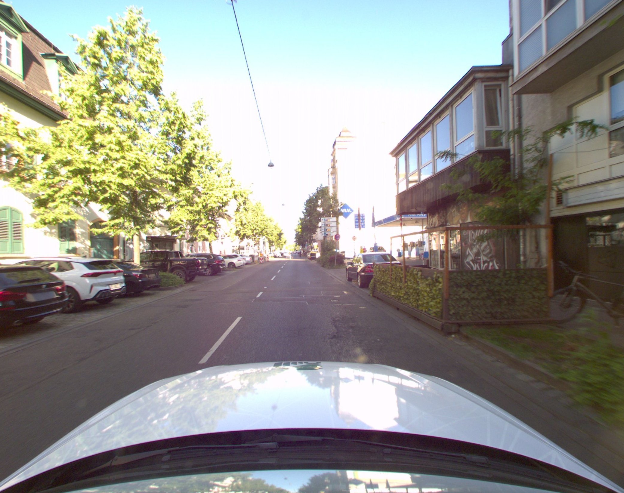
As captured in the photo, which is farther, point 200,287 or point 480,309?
point 200,287

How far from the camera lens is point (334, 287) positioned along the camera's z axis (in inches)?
483

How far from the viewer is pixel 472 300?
5.39 m

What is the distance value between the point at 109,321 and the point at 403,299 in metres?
7.18

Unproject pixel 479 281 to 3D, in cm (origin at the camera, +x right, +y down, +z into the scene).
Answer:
(298, 64, 544)

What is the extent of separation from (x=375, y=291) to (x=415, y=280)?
309 centimetres

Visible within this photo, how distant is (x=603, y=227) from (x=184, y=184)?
16.0 m

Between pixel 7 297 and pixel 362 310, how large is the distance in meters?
7.64

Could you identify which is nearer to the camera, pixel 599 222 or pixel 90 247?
pixel 599 222

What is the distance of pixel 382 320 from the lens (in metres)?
6.57

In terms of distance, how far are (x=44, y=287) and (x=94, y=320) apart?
1.48 meters

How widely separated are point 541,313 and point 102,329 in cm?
951

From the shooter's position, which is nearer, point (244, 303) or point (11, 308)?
point (11, 308)

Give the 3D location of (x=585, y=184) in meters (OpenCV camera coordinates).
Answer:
(6.98, -1.55, 7.99)

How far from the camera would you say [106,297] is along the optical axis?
8.31m

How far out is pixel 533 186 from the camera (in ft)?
30.3

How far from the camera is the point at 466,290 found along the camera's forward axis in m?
5.42

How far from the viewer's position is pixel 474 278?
17.8 ft

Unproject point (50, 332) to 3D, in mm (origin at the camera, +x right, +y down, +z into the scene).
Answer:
(-5583, 1818, 5842)

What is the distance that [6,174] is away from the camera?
11744mm

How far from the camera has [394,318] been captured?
669 centimetres

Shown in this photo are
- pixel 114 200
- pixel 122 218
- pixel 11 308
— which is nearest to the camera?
pixel 11 308

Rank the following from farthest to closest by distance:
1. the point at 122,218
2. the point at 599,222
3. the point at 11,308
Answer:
the point at 122,218 > the point at 599,222 > the point at 11,308
